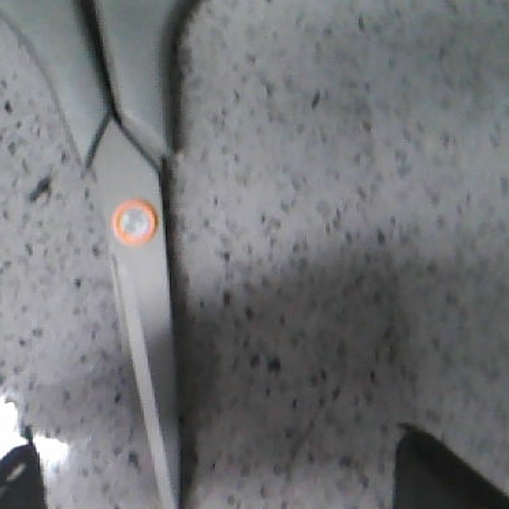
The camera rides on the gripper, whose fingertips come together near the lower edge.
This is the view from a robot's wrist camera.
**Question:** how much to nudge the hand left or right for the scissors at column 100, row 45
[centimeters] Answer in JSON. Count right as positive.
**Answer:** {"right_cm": -2.8}

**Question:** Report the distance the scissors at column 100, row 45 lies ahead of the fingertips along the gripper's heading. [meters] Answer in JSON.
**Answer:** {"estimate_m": 0.076}

